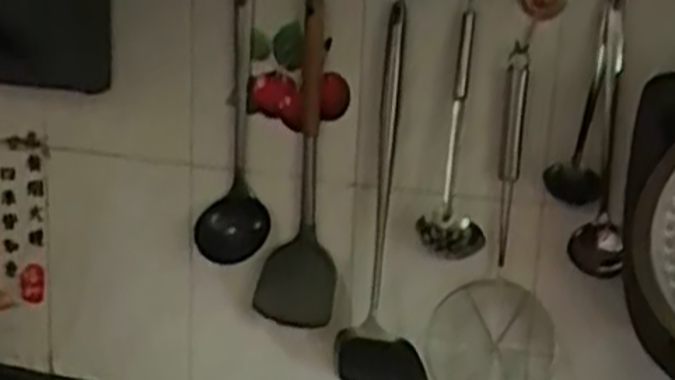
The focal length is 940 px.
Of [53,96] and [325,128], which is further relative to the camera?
[53,96]

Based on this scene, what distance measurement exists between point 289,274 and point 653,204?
0.435 meters

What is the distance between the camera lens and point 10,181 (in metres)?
1.259

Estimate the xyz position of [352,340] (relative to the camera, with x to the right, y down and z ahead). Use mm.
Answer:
(16, 163, 1016)

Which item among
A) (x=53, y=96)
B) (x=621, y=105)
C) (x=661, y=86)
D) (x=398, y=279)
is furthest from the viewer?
(x=53, y=96)

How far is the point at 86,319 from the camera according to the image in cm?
120.9

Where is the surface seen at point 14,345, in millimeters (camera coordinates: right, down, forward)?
(-436, 210, 1267)

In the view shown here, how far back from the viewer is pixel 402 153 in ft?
3.288

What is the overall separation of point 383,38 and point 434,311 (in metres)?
0.303

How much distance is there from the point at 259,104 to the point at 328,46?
0.110 metres

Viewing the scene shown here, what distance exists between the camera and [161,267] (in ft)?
4.013

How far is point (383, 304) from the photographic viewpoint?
1007 mm

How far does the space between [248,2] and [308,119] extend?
0.165 m

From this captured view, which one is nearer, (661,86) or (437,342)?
(661,86)

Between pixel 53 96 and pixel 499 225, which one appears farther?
pixel 53 96

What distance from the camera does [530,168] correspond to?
947 millimetres

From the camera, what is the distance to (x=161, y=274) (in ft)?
4.020

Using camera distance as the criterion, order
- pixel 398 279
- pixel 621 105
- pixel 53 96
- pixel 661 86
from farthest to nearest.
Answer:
pixel 53 96, pixel 398 279, pixel 621 105, pixel 661 86

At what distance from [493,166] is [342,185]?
0.180 meters

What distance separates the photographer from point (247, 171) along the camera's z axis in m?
1.087

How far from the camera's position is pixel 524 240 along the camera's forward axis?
97.0 cm

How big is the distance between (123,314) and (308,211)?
0.330 meters

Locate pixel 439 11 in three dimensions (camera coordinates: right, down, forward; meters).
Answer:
(0.104, -0.182, 0.966)
